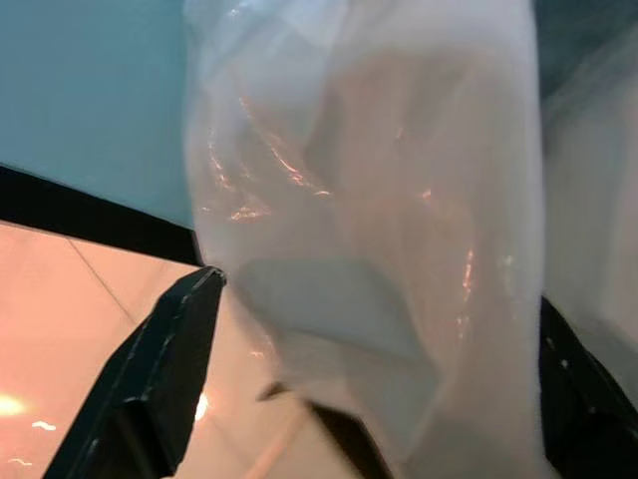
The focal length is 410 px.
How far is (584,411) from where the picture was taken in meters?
0.072

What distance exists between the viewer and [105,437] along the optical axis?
0.064m

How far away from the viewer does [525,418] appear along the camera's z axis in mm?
76

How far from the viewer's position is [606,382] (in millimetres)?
74

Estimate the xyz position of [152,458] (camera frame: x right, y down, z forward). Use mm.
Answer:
(-32, 41, 75)

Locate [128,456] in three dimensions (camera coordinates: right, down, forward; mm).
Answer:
(-33, 37, 69)

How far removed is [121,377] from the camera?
71 mm

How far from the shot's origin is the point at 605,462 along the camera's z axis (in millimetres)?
75

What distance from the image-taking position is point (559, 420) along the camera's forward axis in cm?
7.8

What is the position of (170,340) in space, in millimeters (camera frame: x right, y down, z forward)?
(-29, 19, 77)

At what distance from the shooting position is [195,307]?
9.0 centimetres

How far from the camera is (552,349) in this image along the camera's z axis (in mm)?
82
